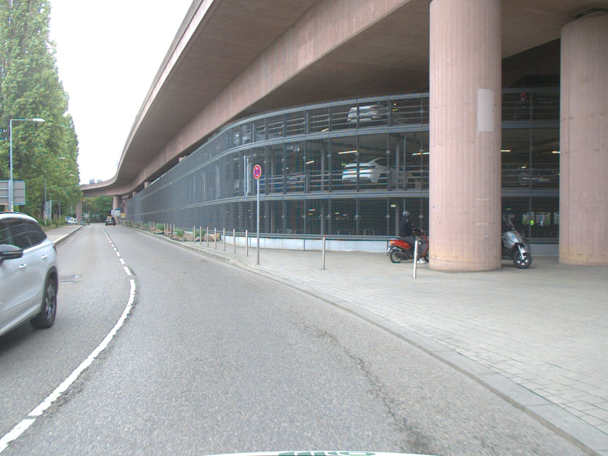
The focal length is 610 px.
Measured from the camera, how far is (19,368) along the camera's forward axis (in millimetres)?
6362

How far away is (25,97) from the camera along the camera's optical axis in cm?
5580

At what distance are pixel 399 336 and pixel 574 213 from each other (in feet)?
43.5

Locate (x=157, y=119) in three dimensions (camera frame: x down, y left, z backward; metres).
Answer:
(-9.55, 13.46, -56.21)

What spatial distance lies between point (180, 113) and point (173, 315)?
147ft

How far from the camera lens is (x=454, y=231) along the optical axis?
17.0 metres

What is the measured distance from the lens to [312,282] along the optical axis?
14.1 metres

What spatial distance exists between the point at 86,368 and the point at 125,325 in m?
2.52

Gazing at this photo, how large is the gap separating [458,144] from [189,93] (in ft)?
102

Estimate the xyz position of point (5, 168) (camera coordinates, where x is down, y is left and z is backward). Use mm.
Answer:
(-5099, 26566, -54291)

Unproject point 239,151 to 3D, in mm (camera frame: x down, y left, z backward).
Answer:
(-3938, 3472, -32906)

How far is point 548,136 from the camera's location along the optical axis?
2784 cm

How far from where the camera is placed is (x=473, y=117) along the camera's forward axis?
661 inches

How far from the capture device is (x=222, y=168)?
119 feet

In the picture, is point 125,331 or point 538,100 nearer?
point 125,331

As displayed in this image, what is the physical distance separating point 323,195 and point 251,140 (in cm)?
600

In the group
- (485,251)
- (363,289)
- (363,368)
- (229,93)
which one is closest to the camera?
(363,368)

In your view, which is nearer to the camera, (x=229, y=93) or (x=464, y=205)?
(x=464, y=205)

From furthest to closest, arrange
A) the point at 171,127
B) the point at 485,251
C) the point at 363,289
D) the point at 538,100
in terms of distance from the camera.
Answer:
1. the point at 171,127
2. the point at 538,100
3. the point at 485,251
4. the point at 363,289

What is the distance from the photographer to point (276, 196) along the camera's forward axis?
29.9m

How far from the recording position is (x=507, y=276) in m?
15.1

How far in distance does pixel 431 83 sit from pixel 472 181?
10.0 ft
